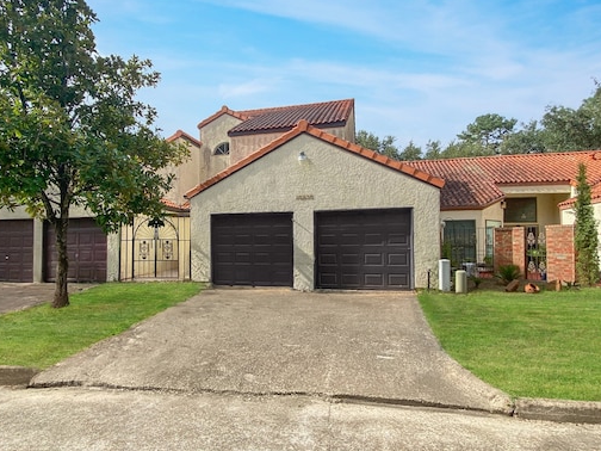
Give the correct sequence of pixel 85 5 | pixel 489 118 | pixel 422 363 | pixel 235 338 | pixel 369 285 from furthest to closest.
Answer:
pixel 489 118 > pixel 369 285 > pixel 85 5 > pixel 235 338 > pixel 422 363

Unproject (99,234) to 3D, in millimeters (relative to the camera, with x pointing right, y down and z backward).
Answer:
(-6693, 298, -13751)

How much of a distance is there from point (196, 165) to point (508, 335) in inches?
776

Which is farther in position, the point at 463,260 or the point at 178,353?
the point at 463,260

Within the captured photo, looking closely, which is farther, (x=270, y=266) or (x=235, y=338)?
(x=270, y=266)

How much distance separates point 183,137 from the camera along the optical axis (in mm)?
23167

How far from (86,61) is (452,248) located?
13235mm

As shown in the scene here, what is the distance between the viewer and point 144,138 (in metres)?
9.87

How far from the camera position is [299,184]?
1212 centimetres

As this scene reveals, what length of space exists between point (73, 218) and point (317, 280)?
28.1 ft

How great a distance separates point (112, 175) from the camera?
8.06m

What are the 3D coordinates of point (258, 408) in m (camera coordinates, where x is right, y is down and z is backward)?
(-0.45, 1.94, -4.48)

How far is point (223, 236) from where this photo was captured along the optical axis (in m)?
12.6

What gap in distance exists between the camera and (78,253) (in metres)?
13.9

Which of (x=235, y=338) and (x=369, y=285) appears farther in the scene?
(x=369, y=285)

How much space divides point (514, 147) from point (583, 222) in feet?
93.2

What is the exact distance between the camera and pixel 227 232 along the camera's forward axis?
41.4ft

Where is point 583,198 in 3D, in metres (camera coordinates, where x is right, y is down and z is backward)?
(7.74, -0.73, -12.30)

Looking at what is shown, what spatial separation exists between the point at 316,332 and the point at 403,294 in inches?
178

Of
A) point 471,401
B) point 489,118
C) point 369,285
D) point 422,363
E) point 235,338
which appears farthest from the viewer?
point 489,118

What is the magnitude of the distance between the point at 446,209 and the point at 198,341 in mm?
13052

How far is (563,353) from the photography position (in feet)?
19.8

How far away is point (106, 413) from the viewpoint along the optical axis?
167 inches
